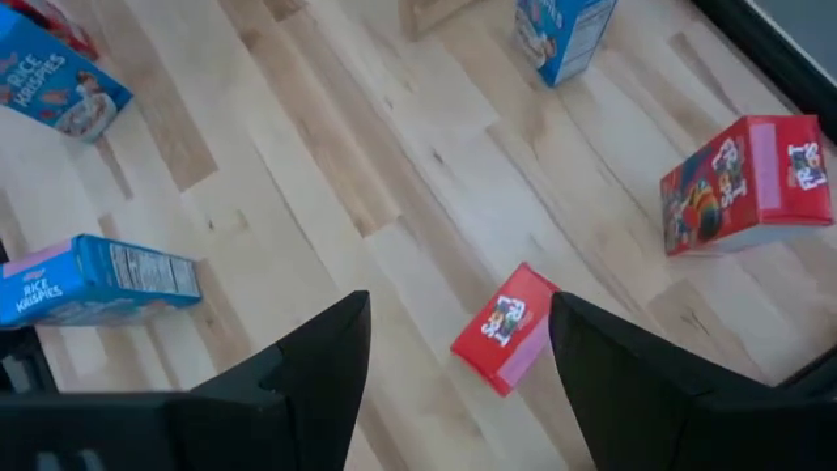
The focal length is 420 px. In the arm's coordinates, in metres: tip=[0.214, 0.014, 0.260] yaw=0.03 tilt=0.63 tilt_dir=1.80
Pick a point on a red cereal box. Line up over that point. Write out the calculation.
Red cereal box: pixel (501, 342)
Spot straight below the gripper: (478, 333)
Error right in the image ~ 0.014 m
Error up in the image ~ -0.005 m
Image right, in the arm's axes = (cos(yaw), sin(yaw)) = (cos(0.03), sin(0.03)) = (1.000, 0.030)
Image up, in the arm's axes = (-sin(yaw), cos(yaw)) = (-0.030, 1.000)
Move = error right * image right + error up * image up = 0.014 * (1.000, 0.030) + (-0.005) * (-0.030, 1.000) = (0.014, -0.005) m
Target = tip + move = (0.214, 0.014) + (0.014, -0.005) = (0.228, 0.009) m
Distance to move = sqrt(0.014**2 + (-0.005)**2) = 0.015 m
Lined up to begin with (within 0.02 m)? 0.015 < 0.02, so yes
